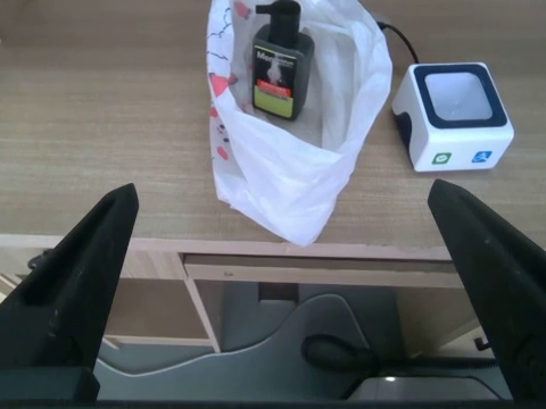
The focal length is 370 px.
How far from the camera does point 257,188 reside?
0.308 metres

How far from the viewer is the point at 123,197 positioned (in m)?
0.115

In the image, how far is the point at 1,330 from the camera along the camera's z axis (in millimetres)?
69

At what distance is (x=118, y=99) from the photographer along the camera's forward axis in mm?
454

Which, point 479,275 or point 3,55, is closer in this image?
point 479,275

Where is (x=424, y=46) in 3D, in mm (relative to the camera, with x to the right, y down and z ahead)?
(211, -222, 550)

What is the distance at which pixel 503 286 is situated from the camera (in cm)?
9.6

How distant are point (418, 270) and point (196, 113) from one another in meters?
0.315

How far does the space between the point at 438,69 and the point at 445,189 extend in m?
0.341

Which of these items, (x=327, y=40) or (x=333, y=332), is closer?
(x=327, y=40)

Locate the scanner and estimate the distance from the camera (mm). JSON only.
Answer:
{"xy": [457, 114], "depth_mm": 391}

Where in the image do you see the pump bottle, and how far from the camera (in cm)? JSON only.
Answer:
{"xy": [278, 68], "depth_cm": 39.2}

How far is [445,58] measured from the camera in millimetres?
537

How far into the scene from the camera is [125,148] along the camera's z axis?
41.0cm

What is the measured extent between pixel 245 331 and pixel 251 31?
2.347 feet

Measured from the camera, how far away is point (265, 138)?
273 mm

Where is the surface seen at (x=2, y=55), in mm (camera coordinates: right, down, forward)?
(-372, -206, 492)

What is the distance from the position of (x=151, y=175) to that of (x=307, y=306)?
0.704 m

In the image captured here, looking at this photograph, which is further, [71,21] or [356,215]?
[71,21]

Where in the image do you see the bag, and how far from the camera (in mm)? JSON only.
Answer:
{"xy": [281, 170], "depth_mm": 278}
